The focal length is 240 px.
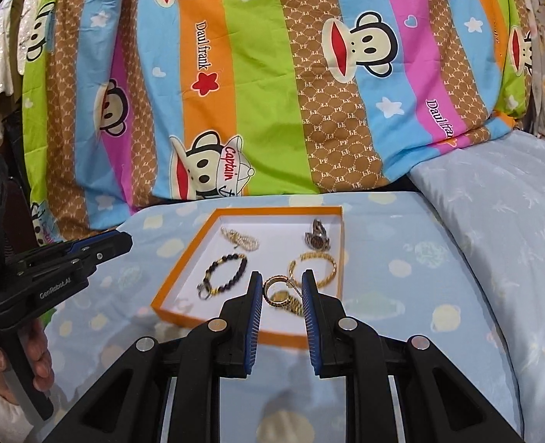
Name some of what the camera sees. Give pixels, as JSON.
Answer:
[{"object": "light blue pillow", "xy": [513, 231]}, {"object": "matching gold hoop earring", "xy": [268, 289]}, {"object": "dark bead bracelet", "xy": [223, 274]}]

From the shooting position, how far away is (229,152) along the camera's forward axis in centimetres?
52.9

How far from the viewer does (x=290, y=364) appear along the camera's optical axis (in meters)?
0.197

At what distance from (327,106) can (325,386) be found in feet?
1.643

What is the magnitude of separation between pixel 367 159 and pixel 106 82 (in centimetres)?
71.0

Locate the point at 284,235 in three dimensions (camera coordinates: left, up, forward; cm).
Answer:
(-1.7, -2.1, 35.5)

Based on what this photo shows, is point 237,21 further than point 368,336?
Yes

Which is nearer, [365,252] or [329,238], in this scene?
[365,252]

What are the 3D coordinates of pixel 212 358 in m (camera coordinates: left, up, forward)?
(0.018, -0.040, 0.061)

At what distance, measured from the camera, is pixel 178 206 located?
0.483 meters

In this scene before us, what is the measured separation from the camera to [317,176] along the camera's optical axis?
1.519ft

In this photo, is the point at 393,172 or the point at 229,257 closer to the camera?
the point at 229,257

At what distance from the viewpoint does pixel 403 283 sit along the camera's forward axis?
241 millimetres

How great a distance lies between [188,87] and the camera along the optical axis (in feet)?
1.621

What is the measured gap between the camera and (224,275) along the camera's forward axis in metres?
0.310

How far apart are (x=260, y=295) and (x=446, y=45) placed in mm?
751

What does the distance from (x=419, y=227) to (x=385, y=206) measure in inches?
2.89

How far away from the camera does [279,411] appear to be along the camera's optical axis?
16.0 cm
